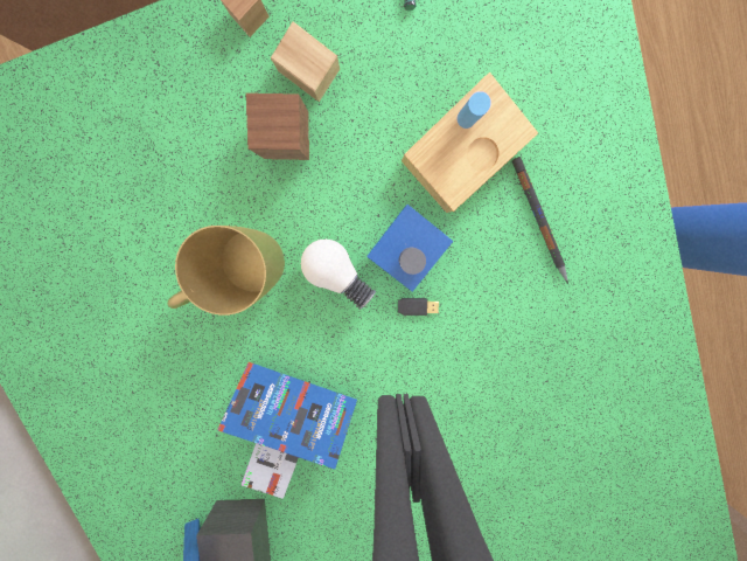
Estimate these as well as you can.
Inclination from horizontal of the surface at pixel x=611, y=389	0°
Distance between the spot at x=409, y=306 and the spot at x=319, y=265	4.2 inches
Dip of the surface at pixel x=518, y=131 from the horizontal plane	0°
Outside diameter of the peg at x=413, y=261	1.0 inches
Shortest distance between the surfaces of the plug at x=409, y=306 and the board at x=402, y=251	0.4 inches
